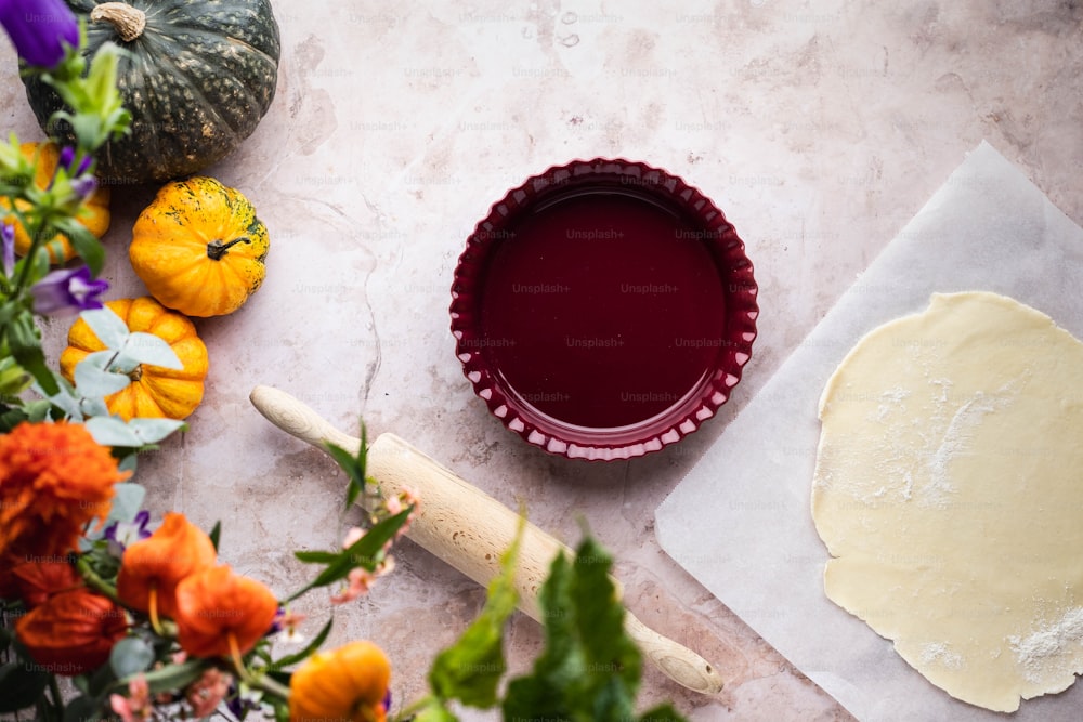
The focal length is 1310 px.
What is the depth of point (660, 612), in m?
1.058
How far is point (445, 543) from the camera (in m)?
0.998
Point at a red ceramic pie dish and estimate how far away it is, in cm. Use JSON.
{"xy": [604, 310], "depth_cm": 105.5}
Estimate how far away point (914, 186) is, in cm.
107.8
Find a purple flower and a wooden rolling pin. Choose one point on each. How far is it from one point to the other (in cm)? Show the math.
Purple flower: pixel (67, 292), depth ≈ 68.2 cm
Wooden rolling pin: pixel (470, 526), depth ≈ 99.5 cm
Offset across the image ≈ 25.2 cm
Depth offset = 99.5 - 68.2 = 31.3 cm
Total distance = √(offset across the image² + depth offset²) = √(25.2² + 31.3²) = 40.2 cm
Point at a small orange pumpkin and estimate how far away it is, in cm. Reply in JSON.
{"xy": [145, 376], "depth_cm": 99.3}
